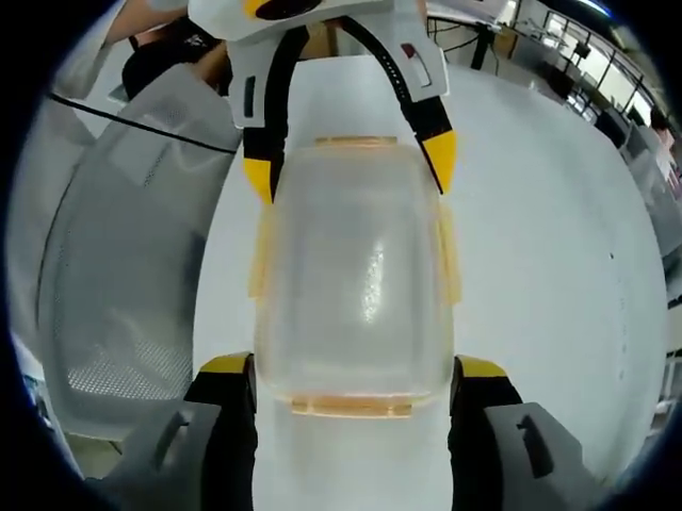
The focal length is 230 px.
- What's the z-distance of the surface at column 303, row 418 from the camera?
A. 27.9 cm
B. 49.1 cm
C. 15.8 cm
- C
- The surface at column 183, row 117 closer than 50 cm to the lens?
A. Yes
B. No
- A
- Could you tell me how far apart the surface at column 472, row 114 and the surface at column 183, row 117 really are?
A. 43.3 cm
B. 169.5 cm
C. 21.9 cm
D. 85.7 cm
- A
